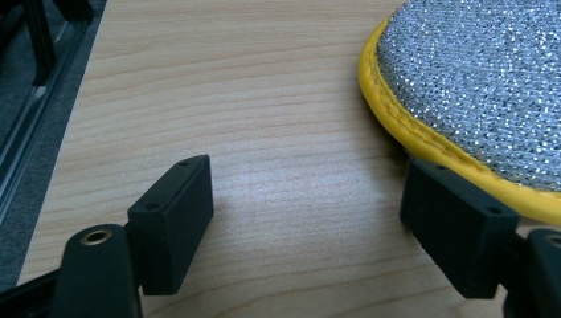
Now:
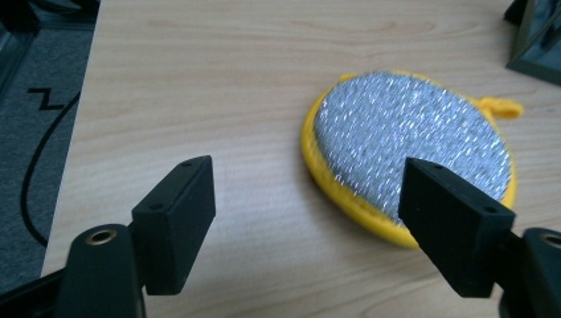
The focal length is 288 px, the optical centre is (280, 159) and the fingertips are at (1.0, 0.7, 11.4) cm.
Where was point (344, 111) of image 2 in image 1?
[421, 35]
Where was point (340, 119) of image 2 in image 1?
[416, 47]
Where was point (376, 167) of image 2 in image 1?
[472, 100]
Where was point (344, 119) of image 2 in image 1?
[422, 46]
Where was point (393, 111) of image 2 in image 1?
[496, 30]
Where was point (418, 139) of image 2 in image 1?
[539, 64]
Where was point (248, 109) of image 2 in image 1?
[290, 44]
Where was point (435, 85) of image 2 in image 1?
out of view
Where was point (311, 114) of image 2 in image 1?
[372, 46]
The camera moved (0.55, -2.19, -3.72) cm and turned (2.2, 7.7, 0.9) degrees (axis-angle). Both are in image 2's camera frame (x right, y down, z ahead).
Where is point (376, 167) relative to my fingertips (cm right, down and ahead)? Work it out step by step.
Match in image 1: (472, 100)
Lens distortion: small
Without the rotation = (472, 100) rotated by (-2.2, -7.7, -0.9) degrees = (419, 113)
Parallax in y = 113 - 167 = -54 px
Pixels from centre = 113 - 159 = -46 px
Depth = (focal length * move down - pixels from centre * move ahead) / parallax = (288 * (-2.19) - (-46) * (-3.72)) / (-54) = (-630.72 - 171.12) / (-54) = -801.84 / (-54) = 14.8 cm
Right of the camera = (x - centre x) * depth / focal length = (376 - 280) * 14.8 / 288 = 4.9 cm
Down from the camera = (y - centre y) * depth / focal length = (167 - 159) * 14.8 / 288 = 0.4 cm
From the fingertips = (right, down, depth) - fingertips = (4.9, 0.4, 14.8) - (1.0, 0.7, 11.4) = (3.9, -0.3, 3.4) cm
Between the fingers? no
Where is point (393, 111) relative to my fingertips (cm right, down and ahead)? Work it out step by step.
Match in image 1: (496, 30)
Lens distortion: small
Without the rotation = (496, 30) rotated by (-2.2, -7.7, -0.9) degrees = (436, 50)
Parallax in y = 50 - 111 = -61 px
Pixels from centre = 50 - 159 = -109 px
Depth = (focal length * move down - pixels from centre * move ahead) / parallax = (288 * (-2.19) - (-109) * (-3.72)) / (-61) = (-630.72 - 405.48) / (-61) = -1036.2 / (-61) = 17.0 cm
Right of the camera = (x - centre x) * depth / focal length = (393 - 280) * 17.0 / 288 = 6.7 cm
Down from the camera = (y - centre y) * depth / focal length = (111 - 159) * 17.0 / 288 = -2.8 cm
From the fingertips = (right, down, depth) - fingertips = (6.7, -2.8, 17.0) - (1.0, 0.7, 11.4) = (5.7, -3.5, 5.6) cm
Between the fingers? no
